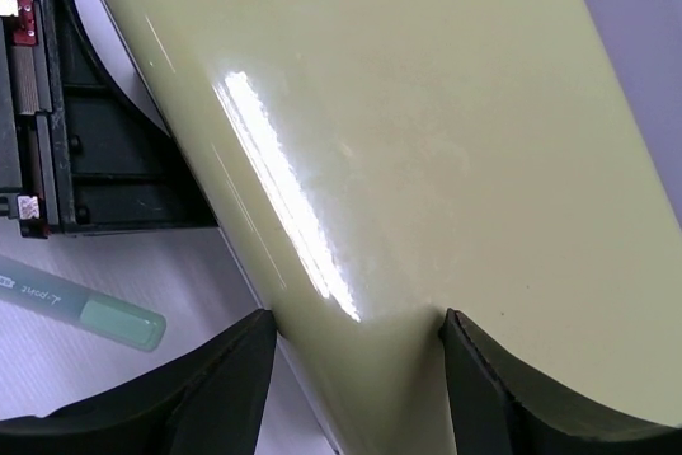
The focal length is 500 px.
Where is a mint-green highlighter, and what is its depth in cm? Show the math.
Location: (5, 278)
Endpoints: (58, 319), (72, 282)
Apparent size = sqrt((72 - 58)^2 + (319 - 282)^2) = 40 px
True size: about 2.3 cm
Depth = focal length * true size / apparent size = 500 * 2.3 / 40 = 28.8 cm
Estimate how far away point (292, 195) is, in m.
0.140
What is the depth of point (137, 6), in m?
0.132
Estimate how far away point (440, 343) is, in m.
0.151
